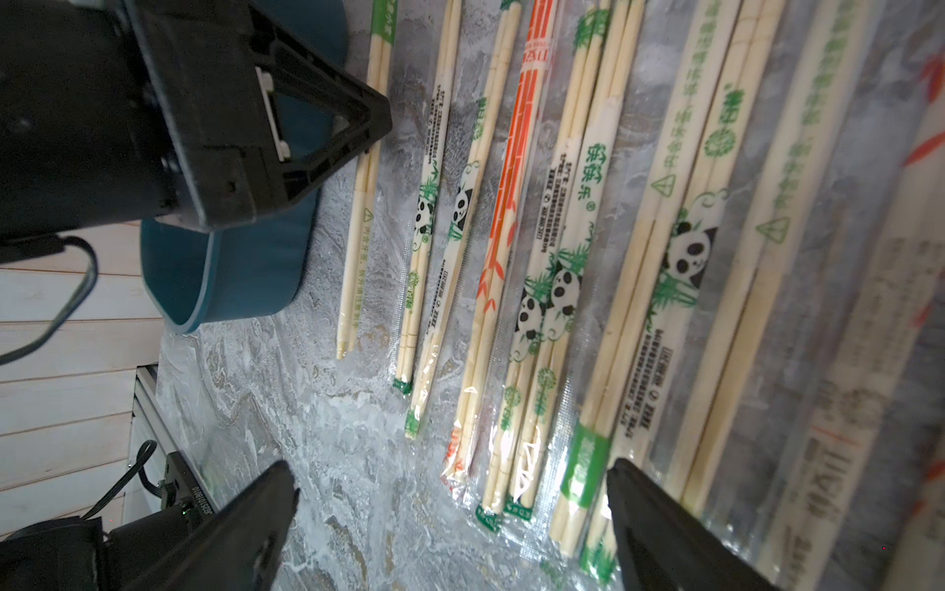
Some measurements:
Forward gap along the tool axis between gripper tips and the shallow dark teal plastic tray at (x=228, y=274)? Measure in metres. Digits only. 0.118
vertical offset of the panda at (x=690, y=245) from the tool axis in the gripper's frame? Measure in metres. up 0.053
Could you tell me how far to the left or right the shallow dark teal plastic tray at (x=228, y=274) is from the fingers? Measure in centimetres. left 13.8
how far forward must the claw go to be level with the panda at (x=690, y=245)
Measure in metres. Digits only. 0.040
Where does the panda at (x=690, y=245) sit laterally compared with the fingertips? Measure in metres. right 0.075
